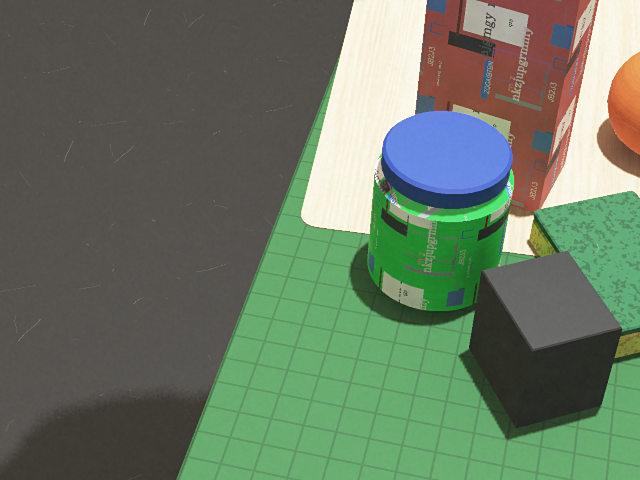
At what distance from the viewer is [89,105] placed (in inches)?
86.63

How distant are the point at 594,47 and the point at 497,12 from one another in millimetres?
252

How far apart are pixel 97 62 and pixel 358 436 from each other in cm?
163.7

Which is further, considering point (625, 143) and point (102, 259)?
point (102, 259)

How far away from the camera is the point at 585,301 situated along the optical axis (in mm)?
746

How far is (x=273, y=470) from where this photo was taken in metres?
0.73

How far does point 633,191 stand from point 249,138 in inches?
52.01

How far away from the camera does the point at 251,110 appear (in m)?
2.21

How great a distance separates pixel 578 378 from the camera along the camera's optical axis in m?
0.75

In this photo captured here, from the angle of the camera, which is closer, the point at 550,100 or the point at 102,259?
the point at 550,100

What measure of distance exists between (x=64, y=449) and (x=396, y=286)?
973 millimetres

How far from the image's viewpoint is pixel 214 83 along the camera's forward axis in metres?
2.26

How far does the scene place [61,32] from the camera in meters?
2.35

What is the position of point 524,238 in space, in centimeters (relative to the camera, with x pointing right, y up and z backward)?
(13.3, 0.1, -87.8)

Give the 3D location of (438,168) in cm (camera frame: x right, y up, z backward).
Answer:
(6.8, 4.1, -77.2)

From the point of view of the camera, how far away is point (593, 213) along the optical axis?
859mm

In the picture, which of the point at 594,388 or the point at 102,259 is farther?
the point at 102,259
